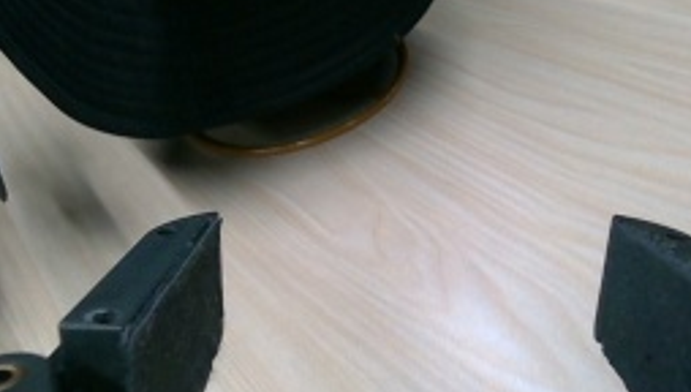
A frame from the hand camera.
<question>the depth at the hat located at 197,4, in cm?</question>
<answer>26.5</answer>
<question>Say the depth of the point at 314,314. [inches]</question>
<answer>10.1</answer>
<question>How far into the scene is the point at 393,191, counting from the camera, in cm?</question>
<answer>30.1</answer>
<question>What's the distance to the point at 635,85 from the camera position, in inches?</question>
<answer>12.5</answer>
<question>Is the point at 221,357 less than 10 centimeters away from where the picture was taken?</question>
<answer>nope</answer>
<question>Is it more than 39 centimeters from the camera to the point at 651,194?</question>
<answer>nope</answer>
